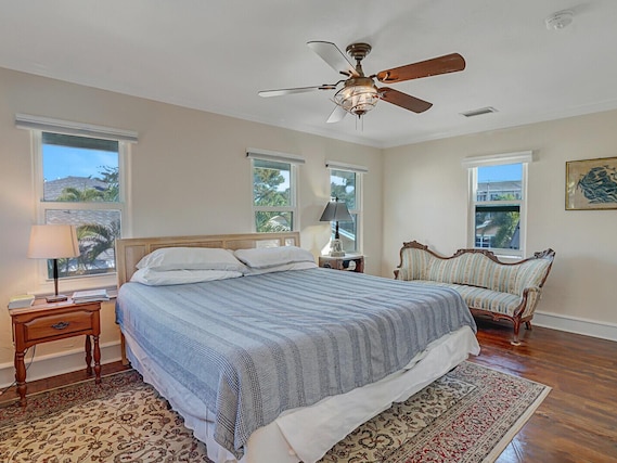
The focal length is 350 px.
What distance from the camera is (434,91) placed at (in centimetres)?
330

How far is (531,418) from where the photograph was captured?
7.19 ft

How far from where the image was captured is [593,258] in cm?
370

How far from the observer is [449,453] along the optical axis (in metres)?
1.86

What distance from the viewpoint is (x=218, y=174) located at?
153 inches

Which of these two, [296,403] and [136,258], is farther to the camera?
[136,258]

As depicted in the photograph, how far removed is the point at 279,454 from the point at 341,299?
1058 millimetres

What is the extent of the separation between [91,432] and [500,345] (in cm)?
351

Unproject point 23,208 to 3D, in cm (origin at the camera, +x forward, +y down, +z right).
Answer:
(285, -18, -226)

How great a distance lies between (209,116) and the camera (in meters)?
3.81

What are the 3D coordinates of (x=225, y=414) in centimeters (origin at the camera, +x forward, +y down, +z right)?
(143, 75, -34)

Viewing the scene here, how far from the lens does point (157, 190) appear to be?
136 inches

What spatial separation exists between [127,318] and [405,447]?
215 centimetres

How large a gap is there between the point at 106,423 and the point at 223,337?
123cm

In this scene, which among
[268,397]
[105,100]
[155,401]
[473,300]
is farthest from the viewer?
[473,300]

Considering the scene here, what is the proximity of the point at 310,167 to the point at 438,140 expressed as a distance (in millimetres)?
1935

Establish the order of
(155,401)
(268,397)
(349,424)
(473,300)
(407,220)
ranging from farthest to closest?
(407,220) > (473,300) > (155,401) > (349,424) > (268,397)

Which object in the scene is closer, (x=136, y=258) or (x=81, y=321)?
(x=81, y=321)

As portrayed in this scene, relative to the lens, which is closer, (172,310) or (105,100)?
(172,310)

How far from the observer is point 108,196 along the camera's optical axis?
327cm

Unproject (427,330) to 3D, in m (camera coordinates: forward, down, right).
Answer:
(2.37, 0.68, 0.82)

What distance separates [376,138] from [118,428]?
4.68 metres

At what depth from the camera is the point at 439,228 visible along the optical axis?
5.03m
